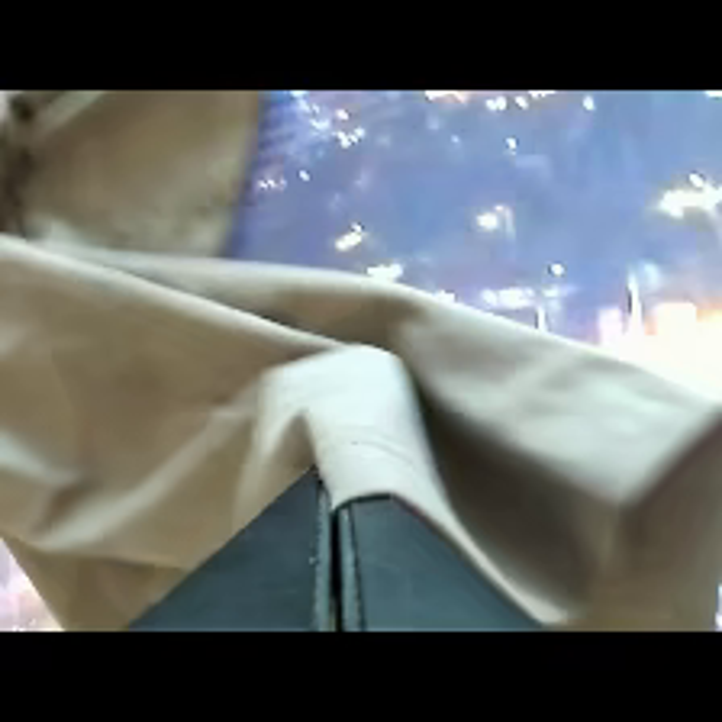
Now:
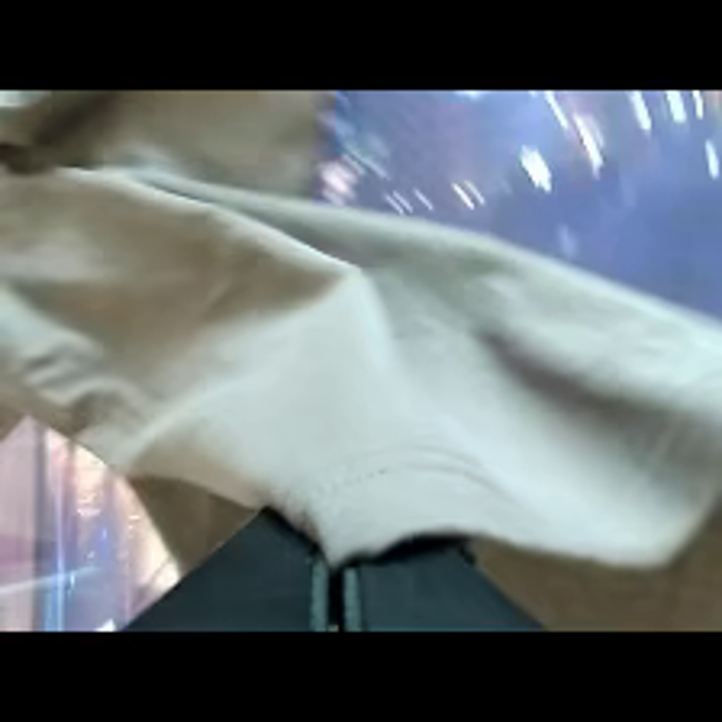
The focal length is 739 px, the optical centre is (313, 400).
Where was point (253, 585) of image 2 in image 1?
on the gripper
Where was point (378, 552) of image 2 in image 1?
on the gripper
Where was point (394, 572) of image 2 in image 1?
on the gripper
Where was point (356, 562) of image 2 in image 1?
on the gripper
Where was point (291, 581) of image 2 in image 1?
on the gripper
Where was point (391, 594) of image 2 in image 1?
on the gripper
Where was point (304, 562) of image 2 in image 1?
on the gripper
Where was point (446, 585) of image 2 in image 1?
on the gripper
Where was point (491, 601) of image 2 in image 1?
on the gripper
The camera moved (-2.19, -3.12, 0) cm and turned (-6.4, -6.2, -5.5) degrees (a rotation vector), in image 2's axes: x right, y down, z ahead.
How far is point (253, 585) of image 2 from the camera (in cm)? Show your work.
Same point in image 1: it moves with the camera, so can't triangulate
Depth ≈ 10.9 cm
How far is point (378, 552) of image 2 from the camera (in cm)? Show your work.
Same point in image 1: it moves with the camera, so can't triangulate
Depth ≈ 12.1 cm
